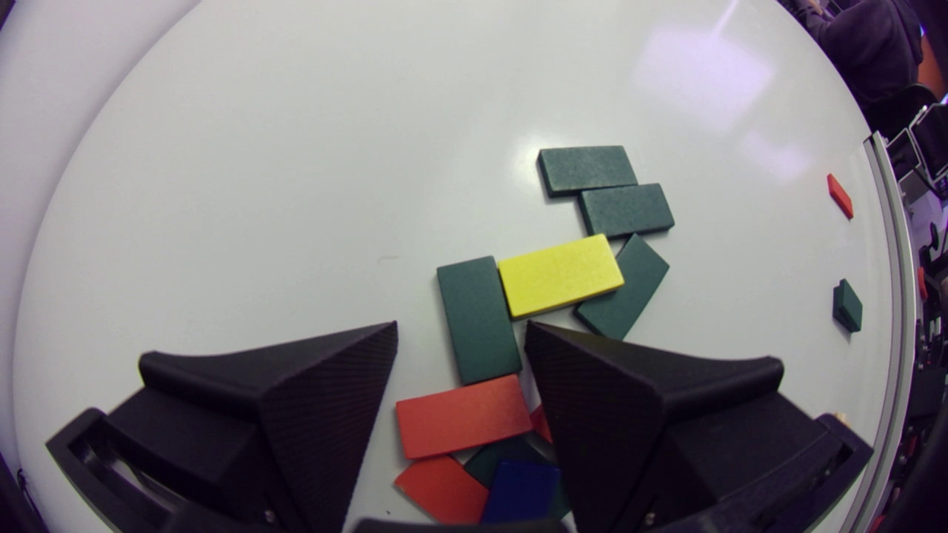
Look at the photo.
(1) Is the yellow brick at pixel (554,276)'s width under 1cm? Answer yes or no.
Solution: no
(2) How far into the scene is the yellow brick at pixel (554,276), counting from the camera (centimetres)? A rough figure will do.
Solution: 11cm
(3) please estimate depth for the dark green brick at pixel (583,167)
Give it in centimetres. A rough figure will do.
Solution: 13cm
